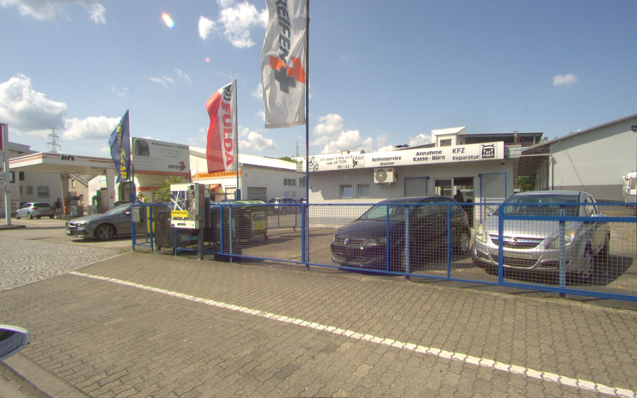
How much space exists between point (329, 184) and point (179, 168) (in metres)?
7.93

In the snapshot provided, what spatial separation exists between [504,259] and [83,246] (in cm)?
1188

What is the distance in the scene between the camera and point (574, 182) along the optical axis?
88.5 ft

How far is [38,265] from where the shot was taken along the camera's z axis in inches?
297

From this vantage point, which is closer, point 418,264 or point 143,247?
point 418,264

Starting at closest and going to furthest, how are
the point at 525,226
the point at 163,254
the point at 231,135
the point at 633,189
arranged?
1. the point at 525,226
2. the point at 163,254
3. the point at 231,135
4. the point at 633,189

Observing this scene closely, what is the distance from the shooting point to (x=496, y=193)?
12836 mm

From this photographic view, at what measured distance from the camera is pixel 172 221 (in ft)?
28.2

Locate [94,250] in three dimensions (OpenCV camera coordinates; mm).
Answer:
(-6606, 1287, 9570)

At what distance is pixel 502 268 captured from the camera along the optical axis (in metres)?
5.33

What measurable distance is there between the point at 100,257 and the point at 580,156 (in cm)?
3309

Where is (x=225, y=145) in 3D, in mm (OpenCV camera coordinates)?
(-3678, -2247, 12764)

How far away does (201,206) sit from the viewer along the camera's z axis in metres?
7.70

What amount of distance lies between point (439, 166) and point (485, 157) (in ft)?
6.40

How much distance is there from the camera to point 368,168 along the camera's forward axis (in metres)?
15.0

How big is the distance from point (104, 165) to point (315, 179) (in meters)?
20.5

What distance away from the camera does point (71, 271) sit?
6.94 m

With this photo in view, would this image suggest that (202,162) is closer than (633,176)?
No

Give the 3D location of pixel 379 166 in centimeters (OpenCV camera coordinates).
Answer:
(270, -165, 1459)

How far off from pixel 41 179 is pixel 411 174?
5702 centimetres

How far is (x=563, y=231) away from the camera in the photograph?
15.3 feet

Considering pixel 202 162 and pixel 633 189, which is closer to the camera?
pixel 633 189

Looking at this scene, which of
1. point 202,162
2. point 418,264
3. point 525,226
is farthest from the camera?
point 202,162
